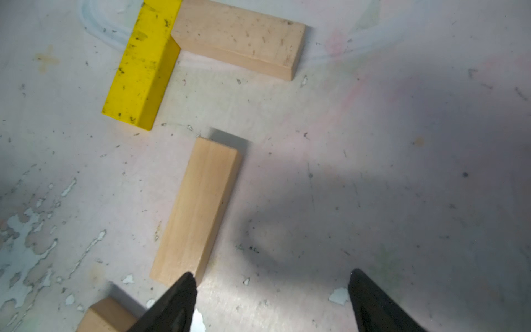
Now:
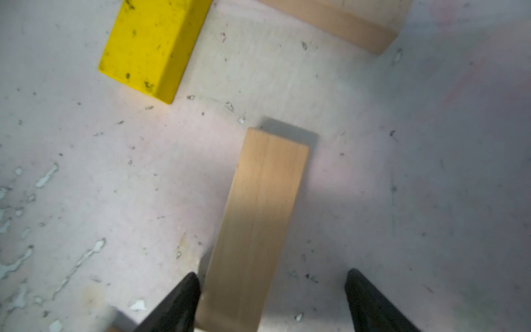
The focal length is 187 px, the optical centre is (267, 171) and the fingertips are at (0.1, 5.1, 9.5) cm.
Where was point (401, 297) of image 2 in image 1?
[325, 260]
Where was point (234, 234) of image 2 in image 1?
[181, 211]
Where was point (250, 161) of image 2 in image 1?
[196, 160]
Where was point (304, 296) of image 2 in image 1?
[249, 264]
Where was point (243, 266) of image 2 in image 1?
[187, 232]
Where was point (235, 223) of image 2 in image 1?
[183, 204]
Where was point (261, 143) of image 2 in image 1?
[205, 147]
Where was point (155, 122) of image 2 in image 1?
[140, 144]
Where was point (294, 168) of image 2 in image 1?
[226, 163]
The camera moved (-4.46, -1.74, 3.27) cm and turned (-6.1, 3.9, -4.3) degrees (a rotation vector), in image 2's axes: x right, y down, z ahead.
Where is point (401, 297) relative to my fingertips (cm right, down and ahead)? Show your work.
Match in image 1: (325, 260)
Lens distortion: small
With the camera's turn undone = (325, 260) rotated by (6.1, -3.9, 4.3) degrees = (303, 239)
Shift in x = 303 − 401 = -98 px
Pixels from centre = 303 − 267 = 36 px
Depth = (focal length × move right − pixels from centre × move ahead) ÷ shift = (187 × (-4.46) − 36 × 3.27) ÷ (-98) = (-834.02 − 117.72) ÷ (-98) = -951.74 ÷ (-98) = 9.7 cm
Right of the camera ≈ 7.0 cm
Down from the camera ≈ 6.1 cm
From the fingertips = (right, down, depth) − fingertips = (7.0, 6.1, 9.7) − (0.1, 5.1, 9.5) = (6.9, 1.0, 0.2) cm
Would the fingertips close on that exact spot? no
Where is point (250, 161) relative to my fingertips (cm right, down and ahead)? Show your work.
Match in image 1: (196, 160)
Lens distortion: small
With the camera's turn undone = (196, 160) rotated by (6.1, -3.9, 4.3) degrees = (182, 133)
Shift in x = 182 − 250 = -68 px
Pixels from centre = 182 − 267 = -85 px
Depth = (focal length × move right − pixels from centre × move ahead) ÷ shift = (187 × (-4.46) − (-85) × 3.27) ÷ (-68) = (-834.02 − (-277.95)) ÷ (-68) = -556.07 ÷ (-68) = 8.2 cm
Right of the camera = (x − centre x) × depth ÷ focal length = (250 − 267) × 8.2 ÷ 187 = -0.7 cm
Down from the camera = (y − centre y) × depth ÷ focal length = (161 − 171) × 8.2 ÷ 187 = -0.4 cm
From the fingertips = (right, down, depth) − fingertips = (-0.7, -0.4, 8.2) − (0.1, 5.1, 9.5) = (-0.8, -5.5, -1.3) cm
Would the fingertips close on that exact spot? no
